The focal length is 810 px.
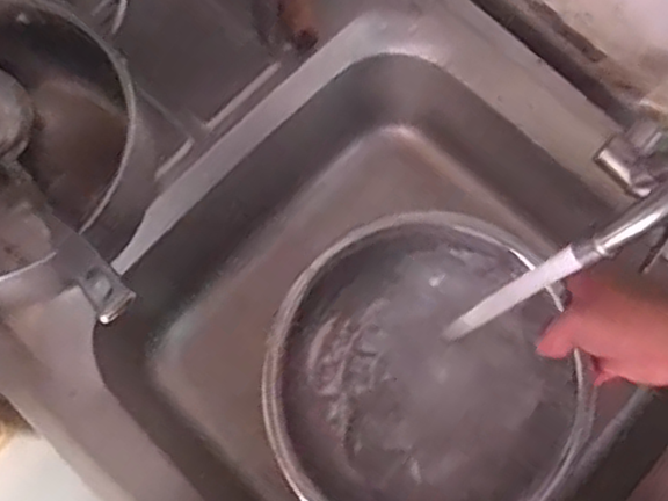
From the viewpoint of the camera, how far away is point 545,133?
696mm

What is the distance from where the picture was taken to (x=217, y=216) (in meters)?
0.824

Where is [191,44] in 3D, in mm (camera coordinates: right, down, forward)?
(-126, -183, 730)

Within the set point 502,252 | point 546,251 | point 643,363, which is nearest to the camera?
point 643,363

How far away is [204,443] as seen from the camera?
0.773 m

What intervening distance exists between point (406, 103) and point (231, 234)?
0.722ft

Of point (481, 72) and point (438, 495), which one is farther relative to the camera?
point (481, 72)

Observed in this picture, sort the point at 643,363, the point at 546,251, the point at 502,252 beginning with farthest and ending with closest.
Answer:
the point at 546,251 > the point at 502,252 > the point at 643,363

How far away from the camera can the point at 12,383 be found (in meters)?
0.642

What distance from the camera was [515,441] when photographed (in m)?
0.609

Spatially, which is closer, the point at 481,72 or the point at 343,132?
the point at 481,72

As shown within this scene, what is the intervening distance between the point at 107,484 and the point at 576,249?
39.5 centimetres

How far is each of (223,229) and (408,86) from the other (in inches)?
9.22

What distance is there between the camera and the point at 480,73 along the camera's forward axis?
2.309 feet

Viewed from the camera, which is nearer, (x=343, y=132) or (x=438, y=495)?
(x=438, y=495)

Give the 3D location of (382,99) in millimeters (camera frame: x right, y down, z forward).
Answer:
(48, -150, 799)

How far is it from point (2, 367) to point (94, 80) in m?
0.239

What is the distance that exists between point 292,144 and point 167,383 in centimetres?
26.4

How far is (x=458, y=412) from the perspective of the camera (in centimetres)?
61.8

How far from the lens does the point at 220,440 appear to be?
78.6 centimetres

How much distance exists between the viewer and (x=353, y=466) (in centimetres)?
61.3

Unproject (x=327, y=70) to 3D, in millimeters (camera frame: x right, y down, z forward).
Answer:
(-5, -163, 732)

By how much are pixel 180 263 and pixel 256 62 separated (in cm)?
21.6
